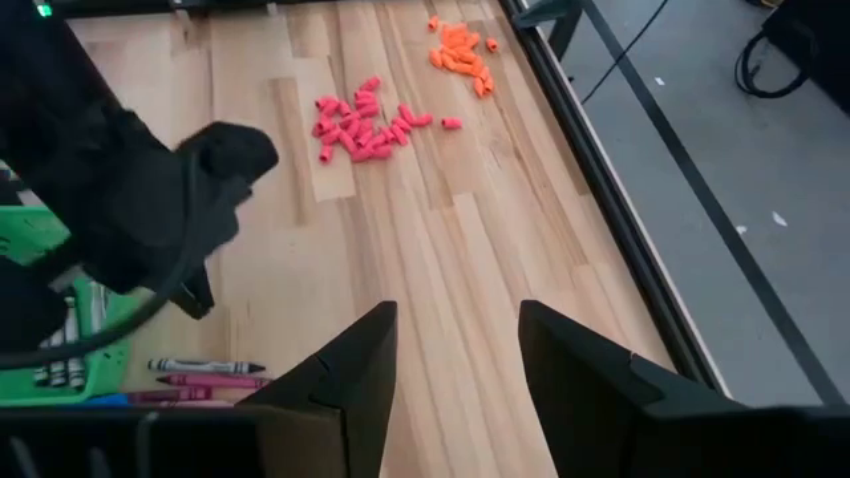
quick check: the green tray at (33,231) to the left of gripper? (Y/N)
Y.
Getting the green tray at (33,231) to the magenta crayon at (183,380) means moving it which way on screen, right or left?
Right.
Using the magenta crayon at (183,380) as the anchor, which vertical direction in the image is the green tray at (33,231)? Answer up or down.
Up.
